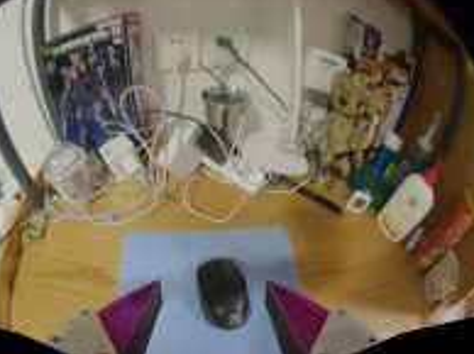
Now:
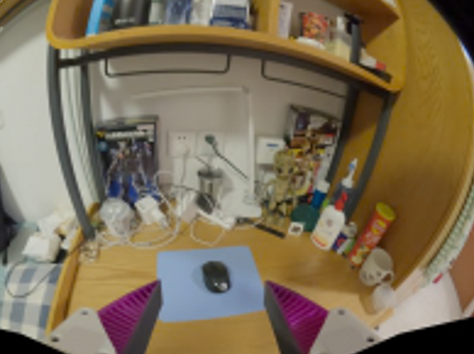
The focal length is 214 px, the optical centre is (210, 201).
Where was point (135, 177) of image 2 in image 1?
[99, 106]
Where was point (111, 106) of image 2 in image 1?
[72, 16]
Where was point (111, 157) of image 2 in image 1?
[63, 81]
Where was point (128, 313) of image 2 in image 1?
on the gripper
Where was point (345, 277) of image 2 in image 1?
[412, 289]
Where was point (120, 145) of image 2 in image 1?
[73, 59]
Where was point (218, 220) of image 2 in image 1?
[236, 177]
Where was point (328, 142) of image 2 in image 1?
[402, 80]
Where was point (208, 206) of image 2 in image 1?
[219, 151]
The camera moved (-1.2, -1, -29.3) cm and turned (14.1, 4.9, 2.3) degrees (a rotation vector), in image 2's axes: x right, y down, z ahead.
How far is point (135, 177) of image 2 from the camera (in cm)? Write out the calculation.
Same point in image 1: (99, 106)
Lens distortion: too large to triangulate
Depth by eye ≈ 64.7 cm
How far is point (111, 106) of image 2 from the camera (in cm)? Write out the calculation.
Same point in image 1: (72, 16)
Lens distortion: too large to triangulate
Depth by eye ≈ 57.2 cm
